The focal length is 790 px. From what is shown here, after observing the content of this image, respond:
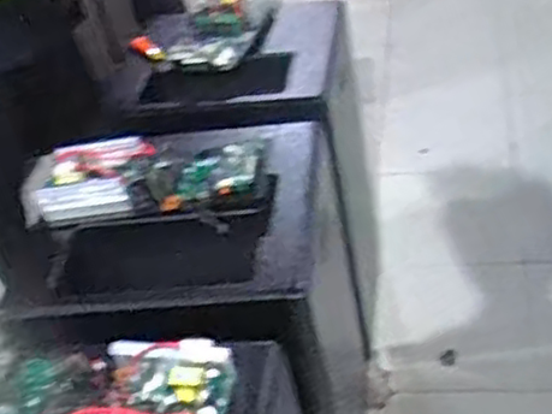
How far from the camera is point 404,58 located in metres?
2.649

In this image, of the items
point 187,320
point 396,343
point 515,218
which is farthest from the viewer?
point 515,218

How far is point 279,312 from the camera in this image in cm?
105.8

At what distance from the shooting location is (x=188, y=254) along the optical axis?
3.602 feet

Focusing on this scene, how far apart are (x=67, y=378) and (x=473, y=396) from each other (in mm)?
933

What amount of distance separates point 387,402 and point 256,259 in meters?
0.718

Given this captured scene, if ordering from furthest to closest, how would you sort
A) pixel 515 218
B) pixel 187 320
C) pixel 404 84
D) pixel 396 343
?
pixel 404 84 > pixel 515 218 > pixel 396 343 > pixel 187 320

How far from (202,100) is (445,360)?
751mm

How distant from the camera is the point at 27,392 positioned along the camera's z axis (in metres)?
0.881

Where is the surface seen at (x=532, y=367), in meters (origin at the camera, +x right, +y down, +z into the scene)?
(0.578, 0.362, 1.743)

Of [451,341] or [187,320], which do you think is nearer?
[187,320]

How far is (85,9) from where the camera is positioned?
237.4 cm

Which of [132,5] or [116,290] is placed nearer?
[116,290]

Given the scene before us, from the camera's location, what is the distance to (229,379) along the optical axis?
0.871 metres

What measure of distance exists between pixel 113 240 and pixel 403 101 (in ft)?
5.833

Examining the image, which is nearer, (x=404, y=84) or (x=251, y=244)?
(x=251, y=244)

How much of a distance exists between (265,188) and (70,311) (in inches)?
12.03

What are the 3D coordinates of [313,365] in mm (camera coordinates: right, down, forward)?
(51, 215, 1073)

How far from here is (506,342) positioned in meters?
1.779

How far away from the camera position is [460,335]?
69.90 inches

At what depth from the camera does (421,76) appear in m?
2.643

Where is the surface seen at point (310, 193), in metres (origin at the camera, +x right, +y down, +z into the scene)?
(0.054, -0.021, 1.216)

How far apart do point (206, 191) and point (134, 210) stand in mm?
103
